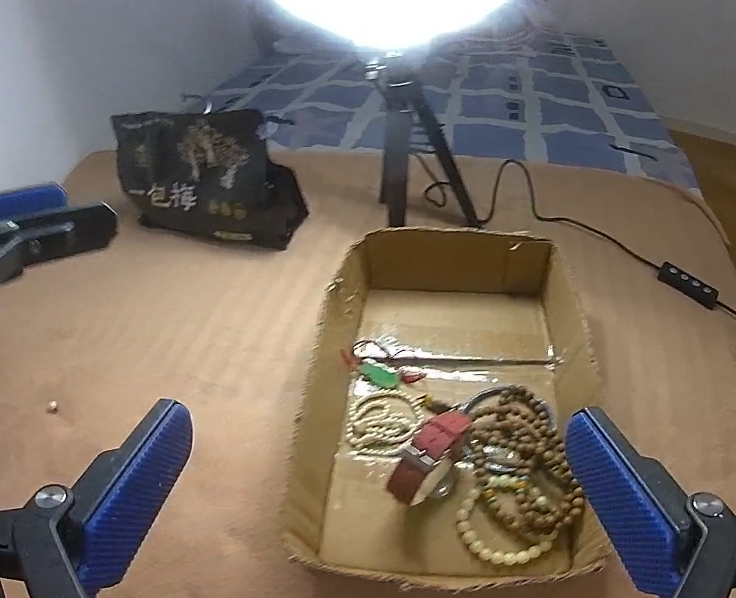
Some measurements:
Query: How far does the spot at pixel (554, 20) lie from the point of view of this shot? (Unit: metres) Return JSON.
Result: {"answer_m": 1.231}
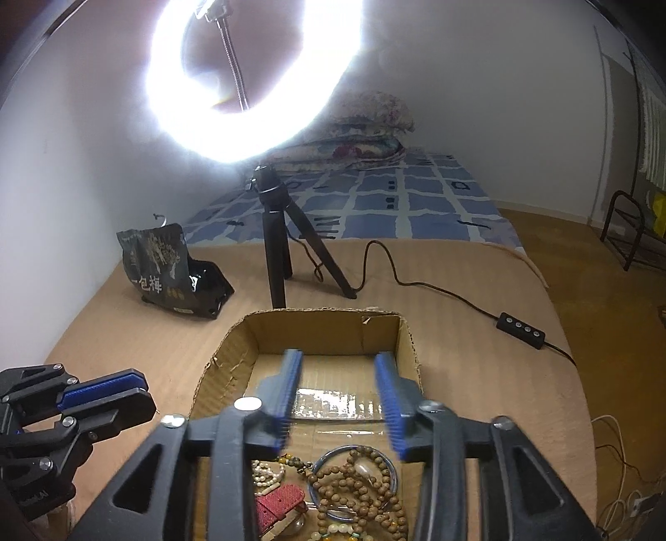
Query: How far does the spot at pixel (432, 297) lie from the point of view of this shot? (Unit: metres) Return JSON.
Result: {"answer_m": 0.331}
